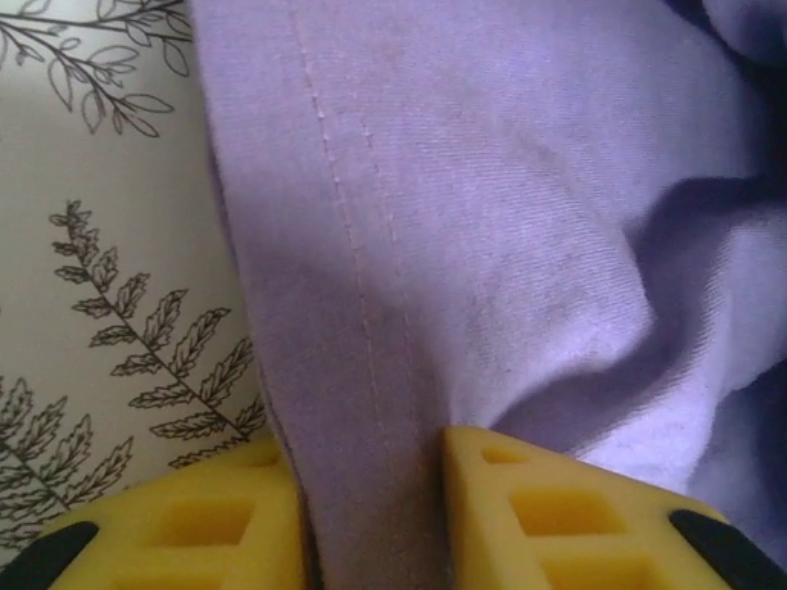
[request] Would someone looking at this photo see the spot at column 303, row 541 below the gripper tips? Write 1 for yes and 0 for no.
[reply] 1.
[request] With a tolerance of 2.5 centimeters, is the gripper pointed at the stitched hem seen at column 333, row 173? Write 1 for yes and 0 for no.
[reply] 0
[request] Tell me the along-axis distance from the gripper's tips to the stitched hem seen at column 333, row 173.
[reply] About 0.016 meters, forward only.
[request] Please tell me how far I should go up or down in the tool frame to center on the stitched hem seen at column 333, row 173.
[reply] It's 0.041 meters up.
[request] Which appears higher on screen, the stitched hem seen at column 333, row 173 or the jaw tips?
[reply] The stitched hem seen at column 333, row 173 is higher in the photo.
